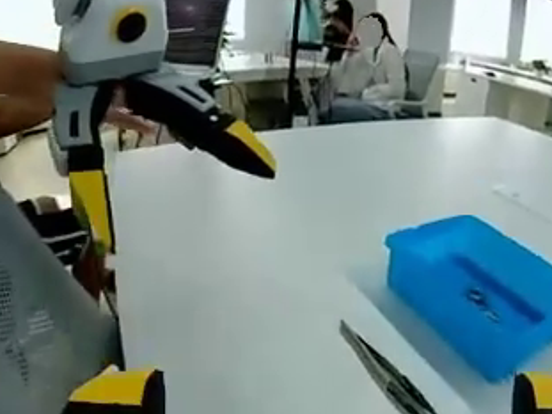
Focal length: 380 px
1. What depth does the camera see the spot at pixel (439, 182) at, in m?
About 0.580 meters
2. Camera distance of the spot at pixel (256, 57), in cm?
About 272.9 centimeters
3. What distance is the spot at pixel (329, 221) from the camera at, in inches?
About 18.5 inches
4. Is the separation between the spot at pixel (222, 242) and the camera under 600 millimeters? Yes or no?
Yes
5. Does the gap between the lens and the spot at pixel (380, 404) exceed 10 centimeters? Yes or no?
Yes
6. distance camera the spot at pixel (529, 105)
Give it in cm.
About 273.3 centimeters
